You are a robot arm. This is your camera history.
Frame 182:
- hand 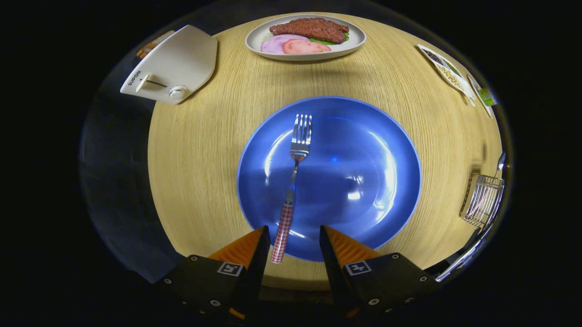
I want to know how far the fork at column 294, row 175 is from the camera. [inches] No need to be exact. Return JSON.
{"result_in": 7}
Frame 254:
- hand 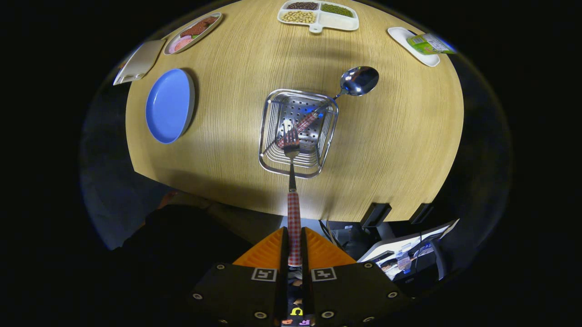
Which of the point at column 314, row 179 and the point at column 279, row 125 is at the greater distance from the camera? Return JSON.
{"result": "point at column 314, row 179"}
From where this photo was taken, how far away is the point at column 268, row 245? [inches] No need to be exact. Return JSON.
{"result_in": 4}
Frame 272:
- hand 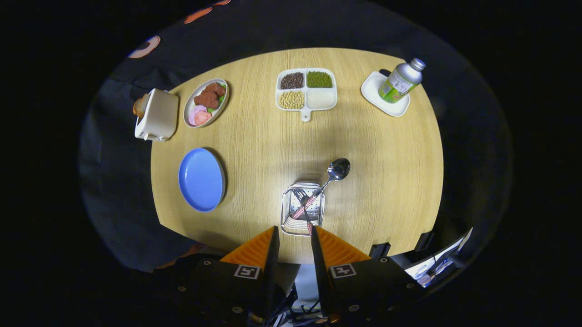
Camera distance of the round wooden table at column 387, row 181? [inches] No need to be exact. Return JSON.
{"result_in": 12}
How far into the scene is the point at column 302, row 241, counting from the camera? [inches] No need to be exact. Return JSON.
{"result_in": 13}
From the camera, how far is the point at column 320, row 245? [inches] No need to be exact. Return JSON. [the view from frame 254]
{"result_in": 4}
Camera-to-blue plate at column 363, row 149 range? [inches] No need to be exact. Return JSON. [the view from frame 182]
{"result_in": 6}
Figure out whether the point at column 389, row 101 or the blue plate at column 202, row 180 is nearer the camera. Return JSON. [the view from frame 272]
{"result": "point at column 389, row 101"}
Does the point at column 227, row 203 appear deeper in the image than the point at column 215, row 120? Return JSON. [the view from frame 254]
{"result": true}
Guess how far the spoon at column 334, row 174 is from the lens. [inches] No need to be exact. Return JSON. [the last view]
{"result_in": 10}
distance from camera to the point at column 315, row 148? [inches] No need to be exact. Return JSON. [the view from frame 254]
{"result_in": 10}
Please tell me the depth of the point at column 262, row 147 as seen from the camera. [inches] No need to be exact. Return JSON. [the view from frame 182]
{"result_in": 6}
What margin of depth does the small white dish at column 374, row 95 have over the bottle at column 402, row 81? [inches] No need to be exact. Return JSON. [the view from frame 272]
{"result_in": 5}
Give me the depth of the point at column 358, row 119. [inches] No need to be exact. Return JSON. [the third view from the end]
{"result_in": 6}
